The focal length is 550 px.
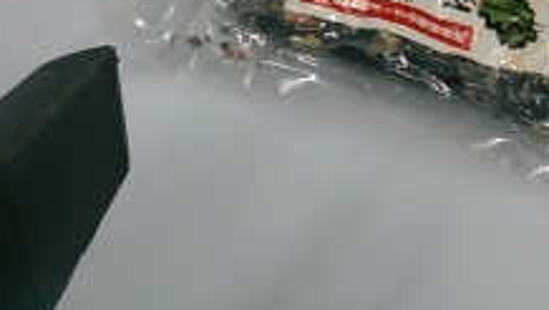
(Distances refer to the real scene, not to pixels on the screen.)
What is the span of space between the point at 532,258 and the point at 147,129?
16.3 cm

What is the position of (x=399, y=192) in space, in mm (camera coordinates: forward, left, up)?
(222, -51, -15)

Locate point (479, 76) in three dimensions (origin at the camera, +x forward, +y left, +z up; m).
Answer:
(0.227, -0.088, 0.033)

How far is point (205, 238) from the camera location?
212 millimetres

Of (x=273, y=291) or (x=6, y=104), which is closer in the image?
(x=6, y=104)

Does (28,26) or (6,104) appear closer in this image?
(6,104)

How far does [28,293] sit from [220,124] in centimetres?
16.4

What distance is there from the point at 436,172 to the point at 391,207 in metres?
0.026

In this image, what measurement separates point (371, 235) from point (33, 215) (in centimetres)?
15.8

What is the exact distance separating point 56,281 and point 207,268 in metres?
0.129

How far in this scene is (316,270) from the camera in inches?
8.12

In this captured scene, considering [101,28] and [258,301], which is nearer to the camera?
[258,301]

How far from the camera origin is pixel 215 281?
0.204 m

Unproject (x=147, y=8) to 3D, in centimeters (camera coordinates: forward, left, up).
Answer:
(24.9, 5.8, 6.7)

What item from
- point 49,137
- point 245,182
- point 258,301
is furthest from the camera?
point 245,182

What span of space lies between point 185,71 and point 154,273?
91 mm

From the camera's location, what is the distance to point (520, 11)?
0.241 metres

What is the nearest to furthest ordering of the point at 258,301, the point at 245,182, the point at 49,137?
the point at 49,137
the point at 258,301
the point at 245,182

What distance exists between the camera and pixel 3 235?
2.80 inches

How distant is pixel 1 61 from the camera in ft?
0.813

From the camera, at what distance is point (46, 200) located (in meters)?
0.077

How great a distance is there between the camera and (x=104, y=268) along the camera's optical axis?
0.672 ft

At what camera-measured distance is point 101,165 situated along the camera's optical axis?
0.303ft
